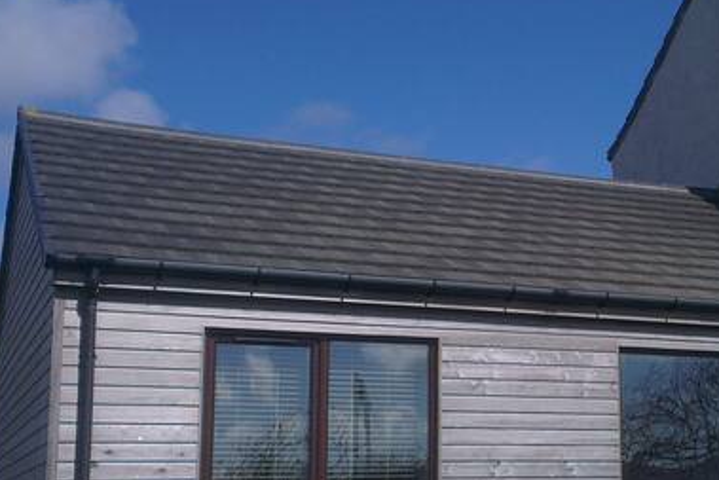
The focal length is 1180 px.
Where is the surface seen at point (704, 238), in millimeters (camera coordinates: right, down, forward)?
(3881, -21, 13157)

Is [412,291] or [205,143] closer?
[412,291]

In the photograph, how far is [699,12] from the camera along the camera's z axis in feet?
56.7

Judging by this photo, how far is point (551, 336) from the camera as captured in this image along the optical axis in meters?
10.5

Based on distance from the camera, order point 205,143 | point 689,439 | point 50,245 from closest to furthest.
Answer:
1. point 50,245
2. point 689,439
3. point 205,143

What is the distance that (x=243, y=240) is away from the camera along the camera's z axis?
33.4ft

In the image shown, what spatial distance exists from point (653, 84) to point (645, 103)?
0.36 meters

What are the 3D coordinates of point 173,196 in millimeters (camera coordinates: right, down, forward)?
(-1701, -395, 10896)

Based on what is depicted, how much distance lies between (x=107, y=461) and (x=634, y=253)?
231 inches

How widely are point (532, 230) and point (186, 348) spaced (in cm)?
431

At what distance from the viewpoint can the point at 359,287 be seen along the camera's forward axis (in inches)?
389

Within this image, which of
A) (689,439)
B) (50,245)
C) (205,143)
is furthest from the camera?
(205,143)

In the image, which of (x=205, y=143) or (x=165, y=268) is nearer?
(x=165, y=268)

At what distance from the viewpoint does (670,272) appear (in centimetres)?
1160

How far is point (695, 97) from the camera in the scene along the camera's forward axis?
17.2 metres

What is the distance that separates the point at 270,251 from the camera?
10008mm

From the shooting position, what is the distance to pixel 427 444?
32.6ft

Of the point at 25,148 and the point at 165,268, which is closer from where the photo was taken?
the point at 165,268

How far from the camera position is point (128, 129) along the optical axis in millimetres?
12639

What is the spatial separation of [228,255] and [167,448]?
168 centimetres

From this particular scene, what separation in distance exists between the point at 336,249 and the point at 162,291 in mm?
1774

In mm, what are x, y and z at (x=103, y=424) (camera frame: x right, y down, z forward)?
(-1935, 1393, 8906)

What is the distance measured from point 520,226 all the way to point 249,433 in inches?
162
